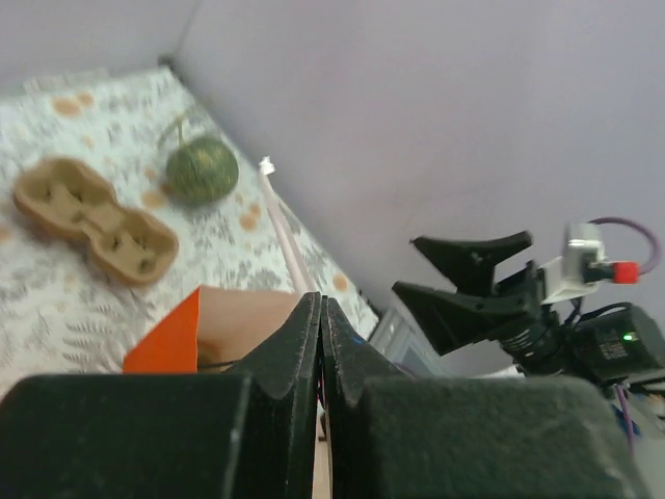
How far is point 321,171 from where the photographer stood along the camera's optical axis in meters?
0.85

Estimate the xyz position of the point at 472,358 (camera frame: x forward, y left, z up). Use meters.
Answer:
(0.937, -0.341, -0.242)

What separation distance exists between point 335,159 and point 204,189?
0.28m

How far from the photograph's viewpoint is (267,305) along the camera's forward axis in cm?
45.1

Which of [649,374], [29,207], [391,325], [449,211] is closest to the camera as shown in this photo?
[649,374]

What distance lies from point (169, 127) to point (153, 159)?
9.0cm

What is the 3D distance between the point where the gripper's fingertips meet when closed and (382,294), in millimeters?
808

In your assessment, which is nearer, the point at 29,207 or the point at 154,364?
the point at 154,364

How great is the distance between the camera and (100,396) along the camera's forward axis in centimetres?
3.3

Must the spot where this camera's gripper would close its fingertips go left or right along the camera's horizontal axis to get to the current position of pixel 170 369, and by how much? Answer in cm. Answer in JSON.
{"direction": "left", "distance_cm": 14.2}

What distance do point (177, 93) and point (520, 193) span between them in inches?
27.31

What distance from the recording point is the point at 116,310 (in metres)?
0.58

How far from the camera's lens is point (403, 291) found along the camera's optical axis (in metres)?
0.39

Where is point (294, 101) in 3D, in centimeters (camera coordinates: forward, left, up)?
(80.2, 5.9, 30.0)

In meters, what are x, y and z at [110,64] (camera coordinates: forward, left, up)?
(0.760, 0.403, 0.355)

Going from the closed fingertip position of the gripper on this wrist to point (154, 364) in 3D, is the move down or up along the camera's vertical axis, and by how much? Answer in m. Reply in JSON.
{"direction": "down", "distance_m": 0.097}

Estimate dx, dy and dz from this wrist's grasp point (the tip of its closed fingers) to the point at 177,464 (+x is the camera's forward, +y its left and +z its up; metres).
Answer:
(-0.117, 0.010, 0.001)

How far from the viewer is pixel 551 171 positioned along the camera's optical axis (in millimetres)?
656

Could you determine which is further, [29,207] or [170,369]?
[29,207]

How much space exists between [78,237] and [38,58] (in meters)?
0.32

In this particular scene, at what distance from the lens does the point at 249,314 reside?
0.47 meters

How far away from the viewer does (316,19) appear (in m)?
0.71

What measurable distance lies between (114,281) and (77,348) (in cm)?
10.8

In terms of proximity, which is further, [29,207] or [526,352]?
[29,207]

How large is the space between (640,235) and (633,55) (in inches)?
10.66

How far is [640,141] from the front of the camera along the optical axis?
0.58 metres

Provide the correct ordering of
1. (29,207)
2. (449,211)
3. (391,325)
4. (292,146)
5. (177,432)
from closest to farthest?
(177,432) < (29,207) < (449,211) < (292,146) < (391,325)
